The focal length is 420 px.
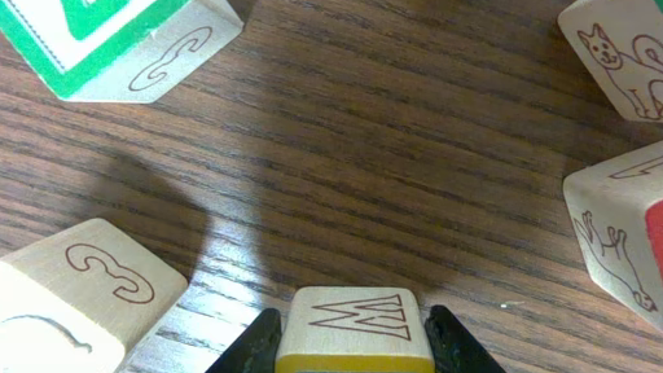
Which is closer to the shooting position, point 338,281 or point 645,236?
point 645,236

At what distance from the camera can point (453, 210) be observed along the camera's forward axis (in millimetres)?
101

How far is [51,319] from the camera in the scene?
79 millimetres

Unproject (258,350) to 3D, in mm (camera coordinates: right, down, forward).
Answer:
(-13, 30, 78)

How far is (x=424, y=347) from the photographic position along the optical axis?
76 mm

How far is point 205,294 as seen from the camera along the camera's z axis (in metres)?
0.109

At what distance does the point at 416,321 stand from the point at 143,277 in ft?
0.201

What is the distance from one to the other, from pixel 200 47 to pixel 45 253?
5.1 cm

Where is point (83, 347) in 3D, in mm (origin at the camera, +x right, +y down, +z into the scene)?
(-46, 30, 80)

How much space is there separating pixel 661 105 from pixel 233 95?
9.0 cm

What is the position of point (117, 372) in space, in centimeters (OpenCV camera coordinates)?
(-4.3, 3.7, 8.5)

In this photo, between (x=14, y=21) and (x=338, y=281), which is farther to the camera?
(x=338, y=281)

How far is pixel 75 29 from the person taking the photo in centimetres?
6.9

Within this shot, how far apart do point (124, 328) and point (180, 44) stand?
0.055m

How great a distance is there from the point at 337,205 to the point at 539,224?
0.049 m

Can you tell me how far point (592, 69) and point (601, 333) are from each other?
66 millimetres

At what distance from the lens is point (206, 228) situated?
106mm

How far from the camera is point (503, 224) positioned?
10.1cm

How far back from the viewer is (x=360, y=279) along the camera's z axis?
4.16 inches

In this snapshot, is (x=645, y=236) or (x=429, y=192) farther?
(x=429, y=192)

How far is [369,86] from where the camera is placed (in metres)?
0.097
